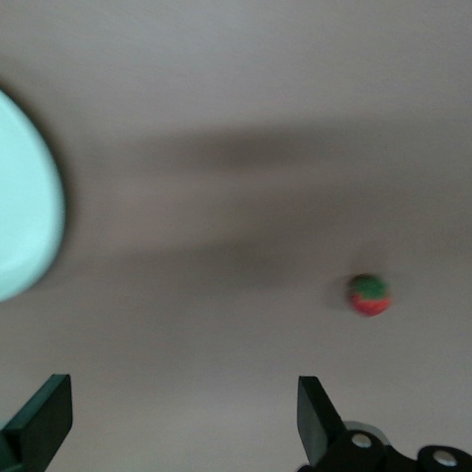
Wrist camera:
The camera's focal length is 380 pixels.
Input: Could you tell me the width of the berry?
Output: 1.3 in
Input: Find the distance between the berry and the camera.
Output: 12.4 in
